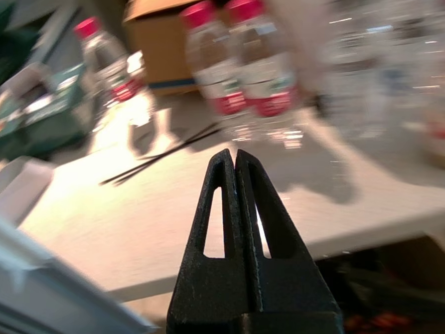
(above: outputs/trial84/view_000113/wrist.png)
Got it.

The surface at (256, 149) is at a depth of 522 millimetres.
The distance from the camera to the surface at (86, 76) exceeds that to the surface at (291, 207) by 264 millimetres.
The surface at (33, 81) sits 683 millimetres from the camera.
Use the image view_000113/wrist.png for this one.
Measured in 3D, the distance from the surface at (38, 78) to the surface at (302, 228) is 638 millimetres.
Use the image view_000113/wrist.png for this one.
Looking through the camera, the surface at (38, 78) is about 684 millimetres away.
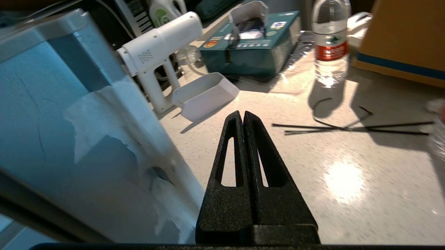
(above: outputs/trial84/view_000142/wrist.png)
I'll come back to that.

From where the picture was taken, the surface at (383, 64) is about 421 millimetres away.
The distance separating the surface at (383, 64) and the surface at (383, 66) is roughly 6 millimetres.
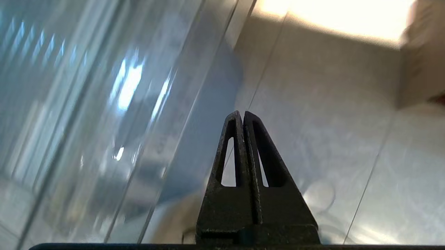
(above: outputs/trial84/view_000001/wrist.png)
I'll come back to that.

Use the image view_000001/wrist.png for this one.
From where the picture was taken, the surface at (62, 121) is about 382 millimetres away.
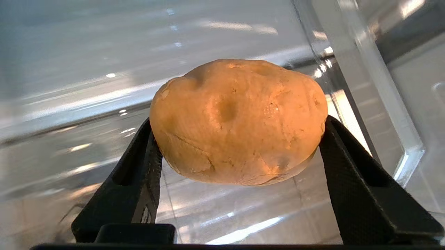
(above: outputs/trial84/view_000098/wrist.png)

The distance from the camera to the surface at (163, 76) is 284 millimetres.
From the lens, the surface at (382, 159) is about 266 millimetres away.
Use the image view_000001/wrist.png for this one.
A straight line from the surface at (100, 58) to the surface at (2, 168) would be 246 millimetres long.
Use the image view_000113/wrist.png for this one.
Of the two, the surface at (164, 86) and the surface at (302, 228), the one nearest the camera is the surface at (302, 228).
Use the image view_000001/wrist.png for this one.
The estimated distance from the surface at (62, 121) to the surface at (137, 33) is 199 millimetres.
